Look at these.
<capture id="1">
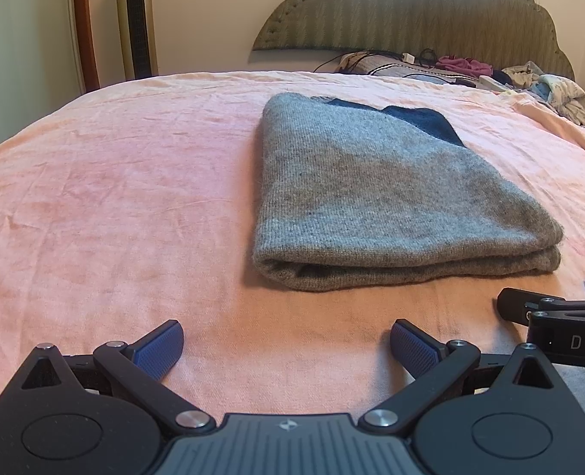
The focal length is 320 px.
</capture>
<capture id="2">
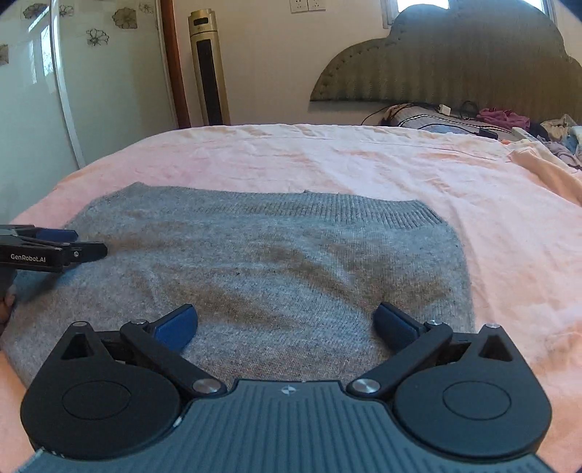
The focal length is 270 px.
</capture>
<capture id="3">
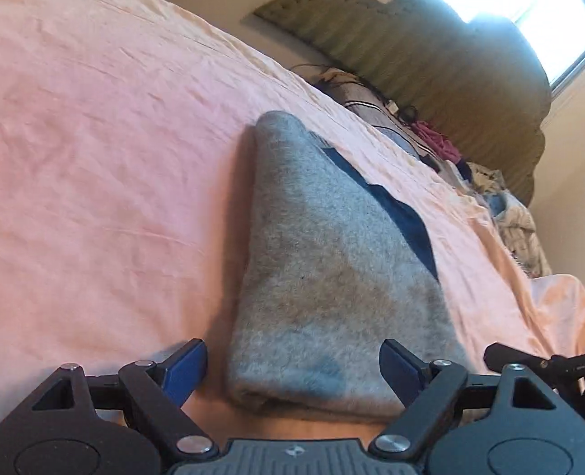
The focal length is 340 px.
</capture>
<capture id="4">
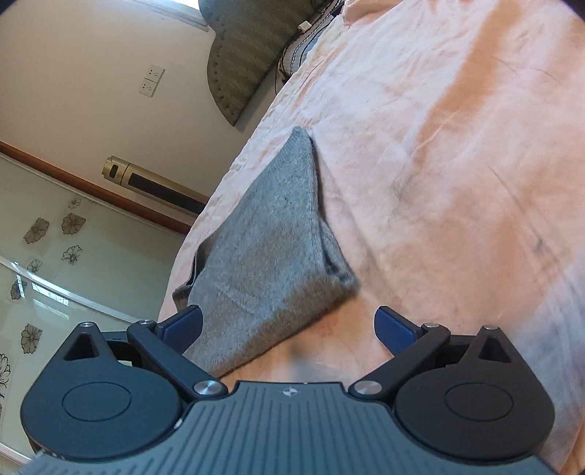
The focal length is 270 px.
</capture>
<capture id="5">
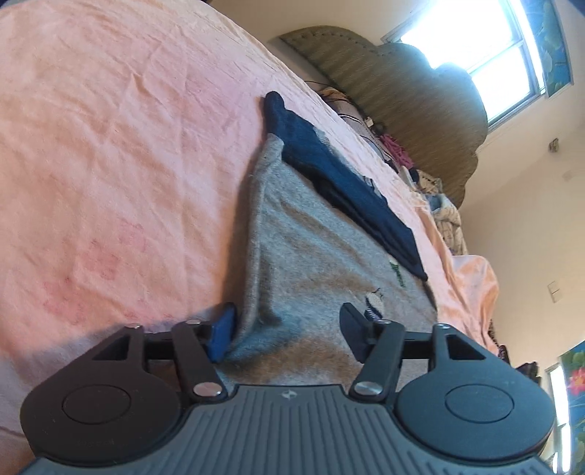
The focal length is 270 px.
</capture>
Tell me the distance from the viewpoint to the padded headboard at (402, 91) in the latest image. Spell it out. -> One hundred thirty centimetres.
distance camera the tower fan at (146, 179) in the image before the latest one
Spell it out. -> One hundred twenty centimetres.
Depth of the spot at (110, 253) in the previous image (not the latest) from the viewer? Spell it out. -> One hundred twenty-one centimetres.
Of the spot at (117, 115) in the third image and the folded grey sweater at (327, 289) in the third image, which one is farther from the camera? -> The spot at (117, 115) in the third image.
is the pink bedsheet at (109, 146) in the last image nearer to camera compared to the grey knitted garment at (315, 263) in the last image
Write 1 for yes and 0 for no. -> 1
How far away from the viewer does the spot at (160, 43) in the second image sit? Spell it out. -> One hundred five centimetres.
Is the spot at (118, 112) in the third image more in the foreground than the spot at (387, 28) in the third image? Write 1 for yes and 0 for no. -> 1
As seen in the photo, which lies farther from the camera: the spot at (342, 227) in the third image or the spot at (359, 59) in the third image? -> The spot at (359, 59) in the third image.
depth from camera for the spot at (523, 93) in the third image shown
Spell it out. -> One hundred thirty-two centimetres.
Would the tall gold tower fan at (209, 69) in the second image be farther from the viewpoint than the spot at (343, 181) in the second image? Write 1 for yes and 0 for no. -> 1
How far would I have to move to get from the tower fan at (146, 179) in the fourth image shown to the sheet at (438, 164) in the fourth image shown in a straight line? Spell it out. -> One hundred thirty-six centimetres.
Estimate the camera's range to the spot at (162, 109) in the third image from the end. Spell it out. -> Twenty-five centimetres.
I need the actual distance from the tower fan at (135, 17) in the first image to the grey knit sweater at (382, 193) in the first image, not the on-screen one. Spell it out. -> One hundred sixteen centimetres.
